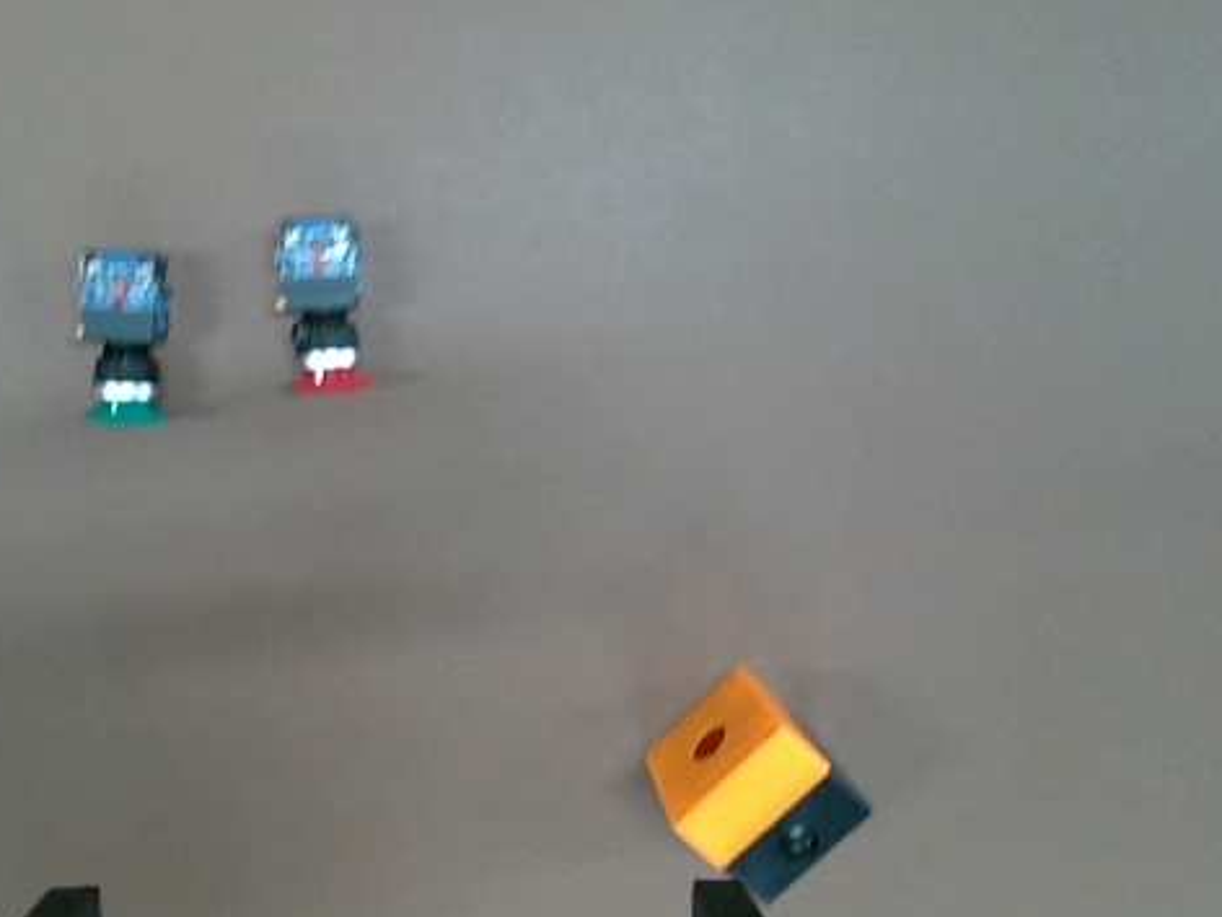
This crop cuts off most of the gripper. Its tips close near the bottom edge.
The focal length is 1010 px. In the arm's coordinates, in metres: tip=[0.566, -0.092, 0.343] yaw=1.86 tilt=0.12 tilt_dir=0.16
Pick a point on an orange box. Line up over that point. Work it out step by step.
Orange box: at (736, 762)
Spot straight below the gripper: (446, 488)
Error right in the image ≈ 0.136 m
Error up in the image ≈ -0.119 m
Image right, in the arm's axes = (cos(yaw), sin(yaw)) = (cos(1.86), sin(1.86)) = (-0.285, 0.958)
Image up, in the arm's axes = (-sin(yaw), cos(yaw)) = (-0.958, -0.285)
Move = error right · image right + error up · image up = 0.136 · (-0.285, 0.958) + (-0.119) · (-0.958, -0.285) = (0.075, 0.164) m
Goal = tip + move = (0.566, -0.092) + (0.075, 0.164) = (0.641, 0.072) m
Distance to move = √(0.075² + 0.164²) = 0.180 m
Lined up to begin with (within 0.02 m)? 0.180 ≥ 0.02, so no
